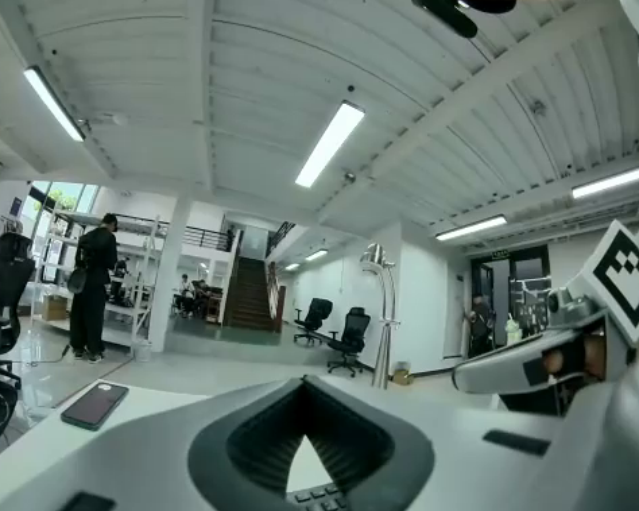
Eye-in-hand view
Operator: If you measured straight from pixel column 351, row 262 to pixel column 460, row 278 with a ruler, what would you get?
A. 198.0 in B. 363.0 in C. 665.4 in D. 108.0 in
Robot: D.
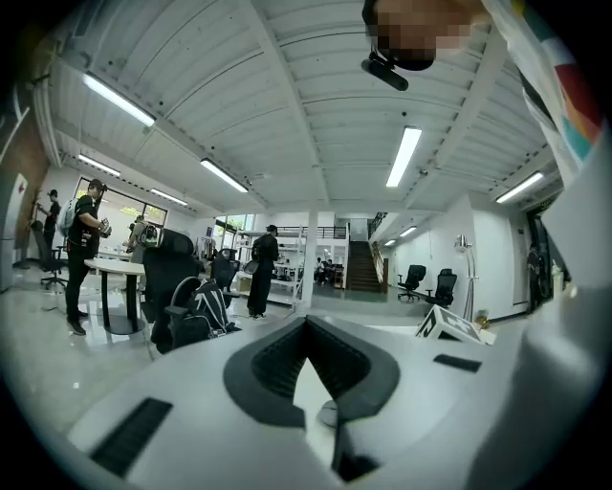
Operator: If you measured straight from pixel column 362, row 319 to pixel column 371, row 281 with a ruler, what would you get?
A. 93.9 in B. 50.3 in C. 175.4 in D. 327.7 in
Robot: A.
